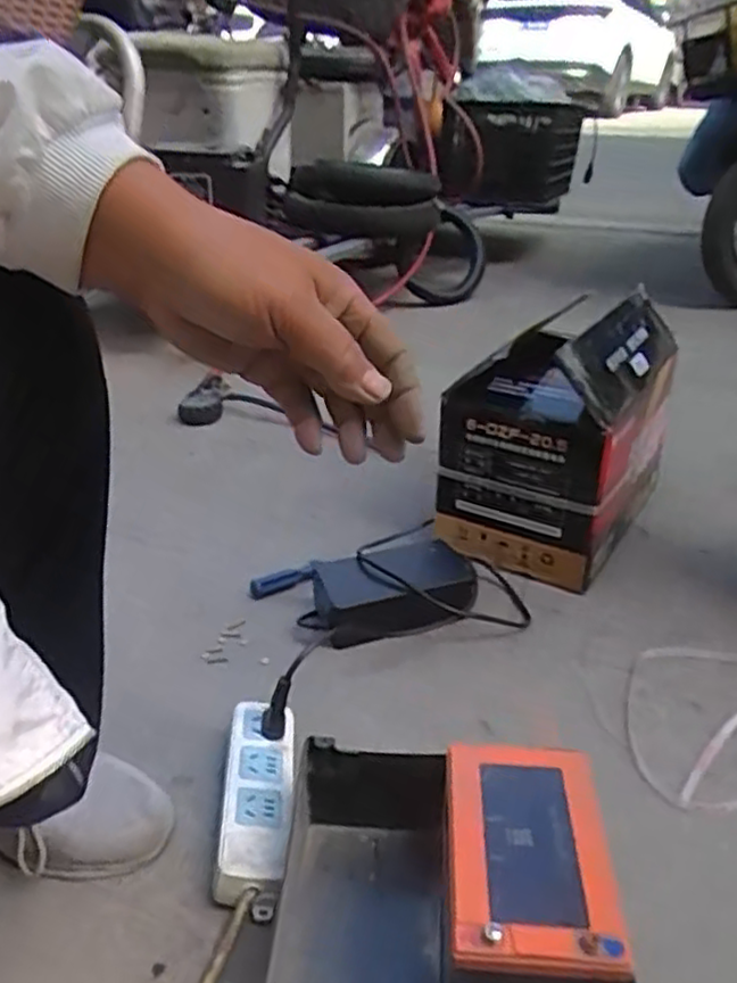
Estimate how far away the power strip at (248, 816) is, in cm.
61.8
